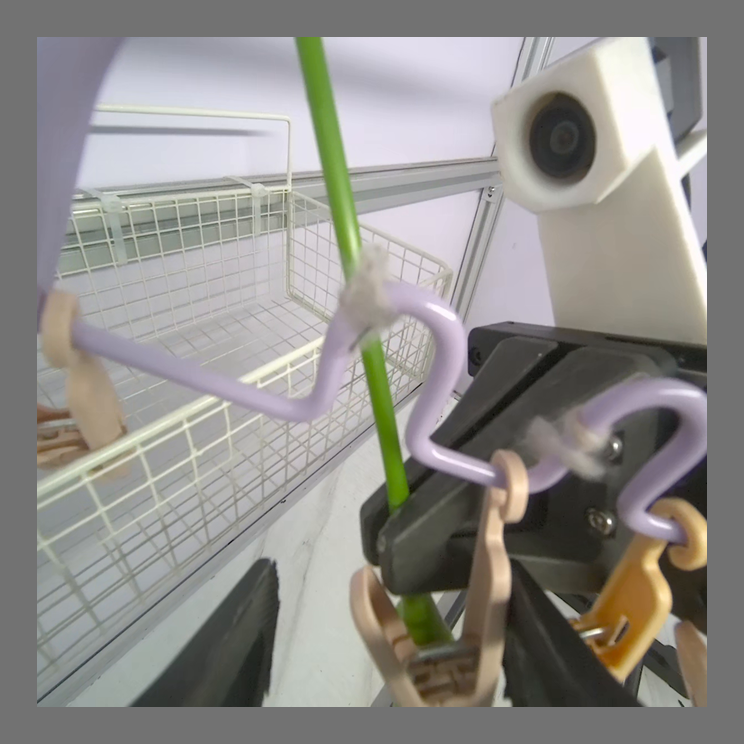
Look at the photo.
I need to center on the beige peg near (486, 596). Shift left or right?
right
